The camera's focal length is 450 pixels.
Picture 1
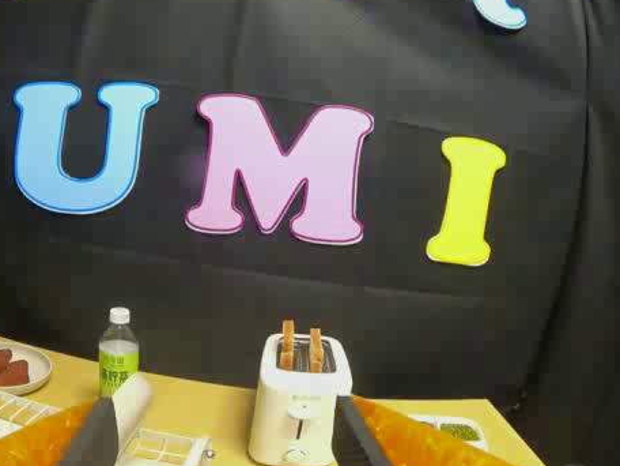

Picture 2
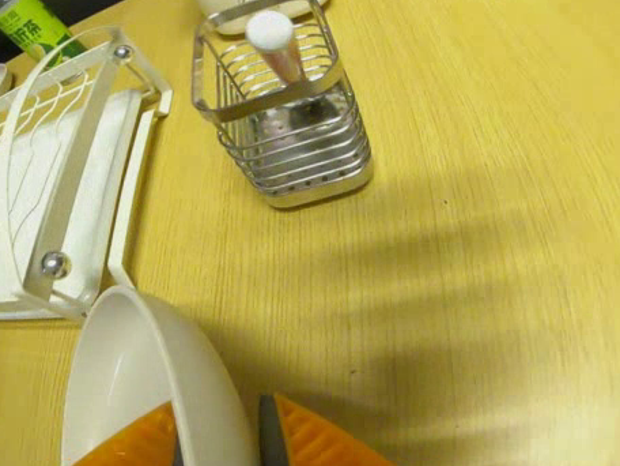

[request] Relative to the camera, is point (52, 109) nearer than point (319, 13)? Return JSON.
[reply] {"value": false}
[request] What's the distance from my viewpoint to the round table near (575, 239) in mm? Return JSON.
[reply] {"value_mm": 198}
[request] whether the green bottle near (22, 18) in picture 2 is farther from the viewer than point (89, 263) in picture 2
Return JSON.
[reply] {"value": true}
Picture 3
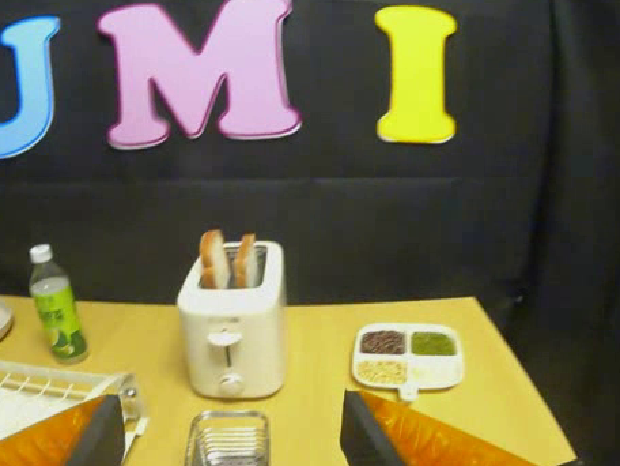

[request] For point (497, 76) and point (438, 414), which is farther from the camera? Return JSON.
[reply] {"value": "point (497, 76)"}
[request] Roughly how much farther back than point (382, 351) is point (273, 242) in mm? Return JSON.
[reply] {"value_mm": 231}
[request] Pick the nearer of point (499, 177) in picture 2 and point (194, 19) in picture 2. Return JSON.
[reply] {"value": "point (499, 177) in picture 2"}
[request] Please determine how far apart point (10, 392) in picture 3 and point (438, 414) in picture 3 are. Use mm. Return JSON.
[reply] {"value_mm": 561}
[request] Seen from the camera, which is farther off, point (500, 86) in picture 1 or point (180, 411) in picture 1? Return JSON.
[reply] {"value": "point (500, 86) in picture 1"}
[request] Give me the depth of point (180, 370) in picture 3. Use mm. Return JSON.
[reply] {"value_mm": 596}
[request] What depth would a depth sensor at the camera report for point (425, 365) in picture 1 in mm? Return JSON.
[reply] {"value_mm": 910}
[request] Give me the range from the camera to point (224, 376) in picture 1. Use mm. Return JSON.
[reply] {"value_mm": 861}
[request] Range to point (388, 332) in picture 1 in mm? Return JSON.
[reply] {"value_mm": 893}
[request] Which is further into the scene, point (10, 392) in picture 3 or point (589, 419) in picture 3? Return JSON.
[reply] {"value": "point (589, 419) in picture 3"}
